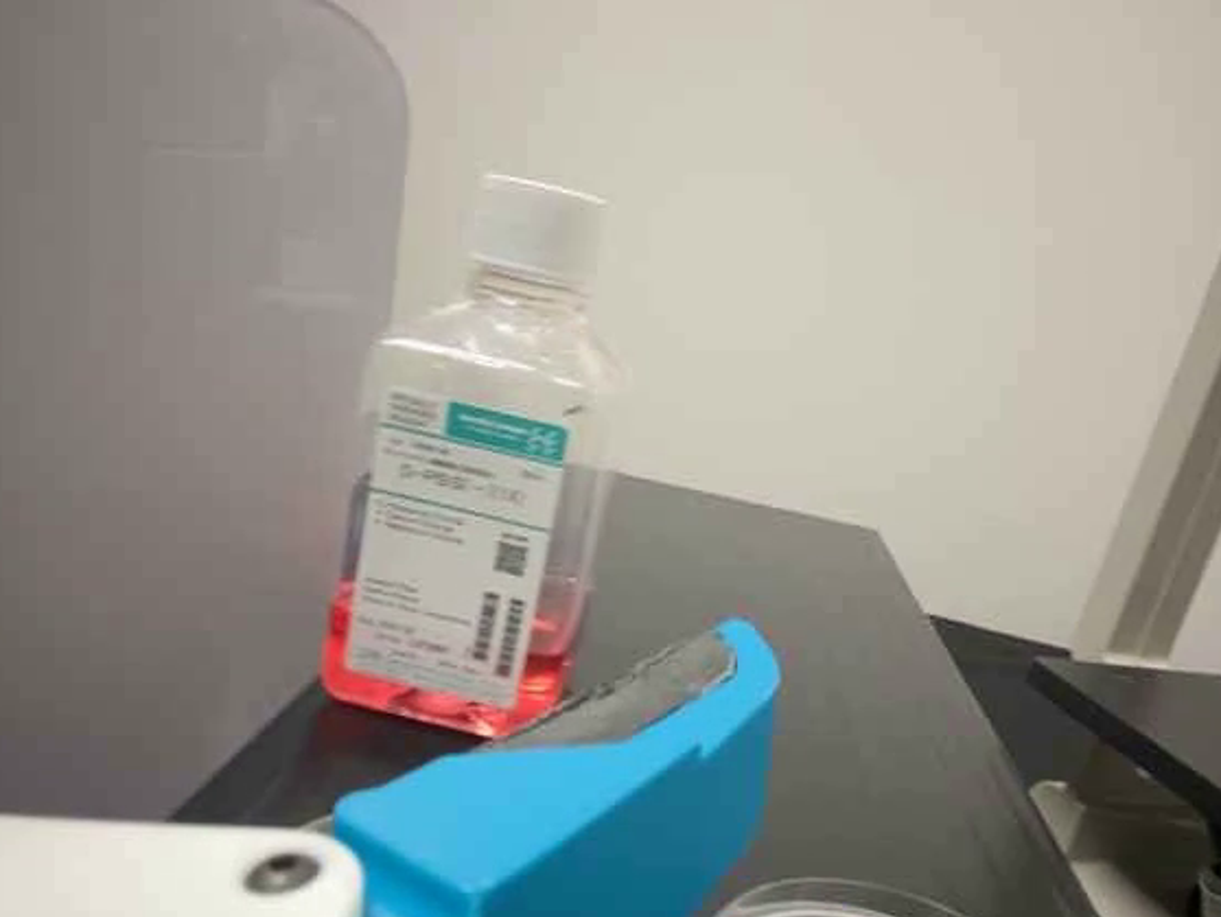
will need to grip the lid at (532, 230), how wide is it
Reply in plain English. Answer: I'd say 3.6 cm.
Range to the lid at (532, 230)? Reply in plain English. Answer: 27.5 cm from the camera.
